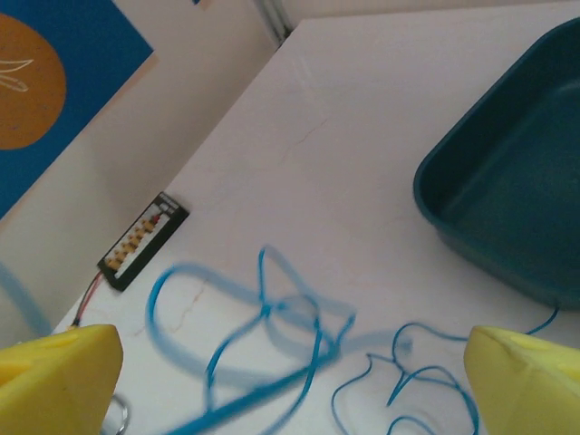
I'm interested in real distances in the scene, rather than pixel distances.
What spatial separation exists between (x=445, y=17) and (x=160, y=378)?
578 millimetres

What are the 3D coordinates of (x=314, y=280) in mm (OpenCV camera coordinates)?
(26, 64, 360)

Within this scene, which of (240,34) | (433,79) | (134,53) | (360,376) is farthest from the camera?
(240,34)

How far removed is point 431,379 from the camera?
0.27 meters

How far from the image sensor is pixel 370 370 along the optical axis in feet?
0.96

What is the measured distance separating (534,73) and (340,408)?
34.0cm

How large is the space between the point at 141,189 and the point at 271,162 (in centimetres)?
25.7

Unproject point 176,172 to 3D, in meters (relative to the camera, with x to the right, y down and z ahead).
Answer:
(-0.202, -0.081, 0.642)

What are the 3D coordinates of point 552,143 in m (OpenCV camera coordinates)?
(0.240, -0.067, 0.321)

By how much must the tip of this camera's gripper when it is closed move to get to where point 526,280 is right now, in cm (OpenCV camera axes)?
(15.0, 0.7, 13.1)

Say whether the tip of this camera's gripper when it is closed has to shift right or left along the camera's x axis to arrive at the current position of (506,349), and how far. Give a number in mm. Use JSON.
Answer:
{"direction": "right", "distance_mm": 47}

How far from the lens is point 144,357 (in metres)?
0.40

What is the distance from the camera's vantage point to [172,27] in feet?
1.85

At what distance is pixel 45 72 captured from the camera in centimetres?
46.1

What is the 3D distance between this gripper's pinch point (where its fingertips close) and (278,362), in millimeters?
258

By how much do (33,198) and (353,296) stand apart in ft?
1.50

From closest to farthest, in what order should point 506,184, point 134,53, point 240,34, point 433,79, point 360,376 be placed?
point 360,376
point 506,184
point 433,79
point 134,53
point 240,34

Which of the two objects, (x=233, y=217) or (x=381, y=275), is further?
(x=233, y=217)

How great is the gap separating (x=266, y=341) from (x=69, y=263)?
384 mm

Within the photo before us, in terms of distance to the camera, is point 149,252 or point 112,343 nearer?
point 112,343

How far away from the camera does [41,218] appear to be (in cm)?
50.6

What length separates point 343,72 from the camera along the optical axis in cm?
51.9

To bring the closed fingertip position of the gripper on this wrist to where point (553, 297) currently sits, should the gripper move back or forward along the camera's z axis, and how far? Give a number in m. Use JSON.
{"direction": "forward", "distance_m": 0.139}

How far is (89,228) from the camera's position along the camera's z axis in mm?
559

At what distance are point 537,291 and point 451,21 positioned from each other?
0.40 metres

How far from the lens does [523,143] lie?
1.091 feet
